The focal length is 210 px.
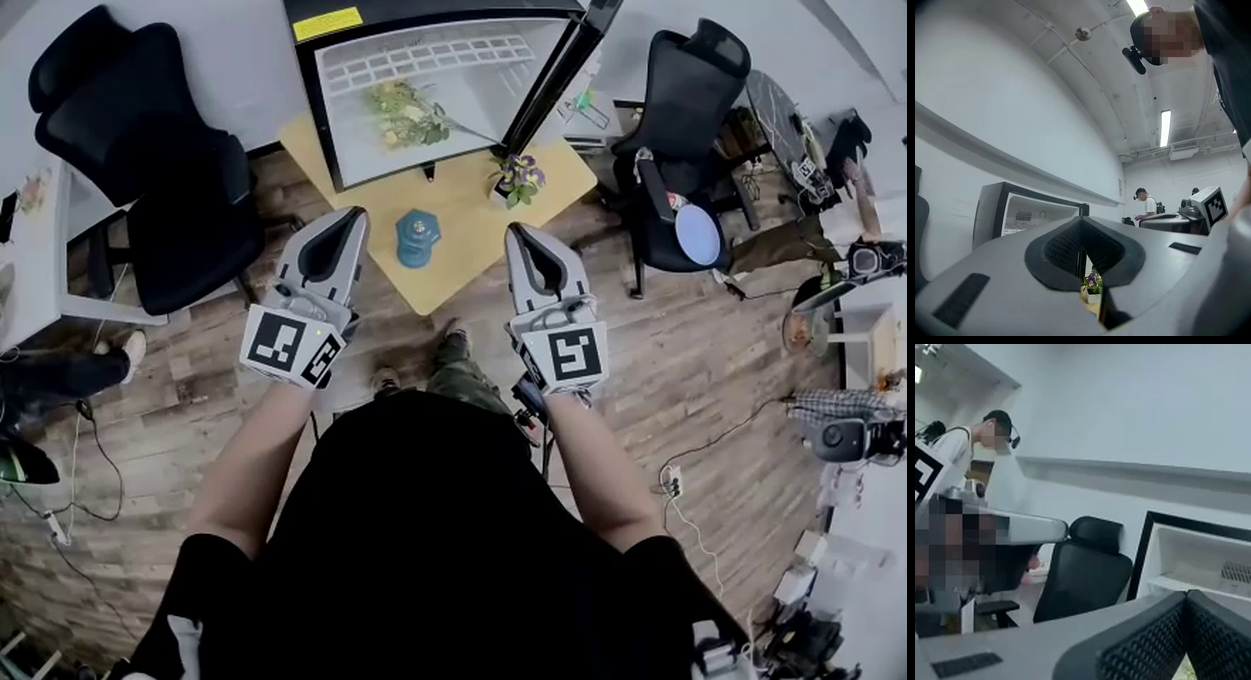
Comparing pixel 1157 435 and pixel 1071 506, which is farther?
pixel 1071 506

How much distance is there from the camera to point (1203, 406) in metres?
0.852

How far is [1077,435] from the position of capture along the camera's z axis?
153.1 centimetres

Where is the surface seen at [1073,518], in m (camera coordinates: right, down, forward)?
(-0.068, 0.048, 1.570)

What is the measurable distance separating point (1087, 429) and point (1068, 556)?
2.749ft

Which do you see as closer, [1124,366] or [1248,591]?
[1248,591]

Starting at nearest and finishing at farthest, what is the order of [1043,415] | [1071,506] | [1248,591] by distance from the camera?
1. [1248,591]
2. [1071,506]
3. [1043,415]

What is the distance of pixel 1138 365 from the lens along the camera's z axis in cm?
125.7

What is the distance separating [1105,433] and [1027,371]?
1.447 meters

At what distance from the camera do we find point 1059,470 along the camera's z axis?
1.789 meters

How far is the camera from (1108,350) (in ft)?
5.165

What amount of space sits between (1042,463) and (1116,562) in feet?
3.985

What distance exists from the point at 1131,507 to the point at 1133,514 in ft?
0.143

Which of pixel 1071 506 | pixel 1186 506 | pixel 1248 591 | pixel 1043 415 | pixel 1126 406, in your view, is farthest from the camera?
pixel 1043 415

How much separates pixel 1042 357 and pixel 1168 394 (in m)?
1.792

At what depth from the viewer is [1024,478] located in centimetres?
215.6

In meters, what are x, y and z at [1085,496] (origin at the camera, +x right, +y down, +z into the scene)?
(0.017, -0.104, 1.514)

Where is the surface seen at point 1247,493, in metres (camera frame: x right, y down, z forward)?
(0.712, -0.073, 0.738)

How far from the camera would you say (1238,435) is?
0.696 m

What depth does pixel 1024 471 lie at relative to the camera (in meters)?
2.180

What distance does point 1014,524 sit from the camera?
0.709 feet

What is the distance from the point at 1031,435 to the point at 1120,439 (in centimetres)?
112.2

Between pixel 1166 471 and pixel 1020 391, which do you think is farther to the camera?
pixel 1020 391
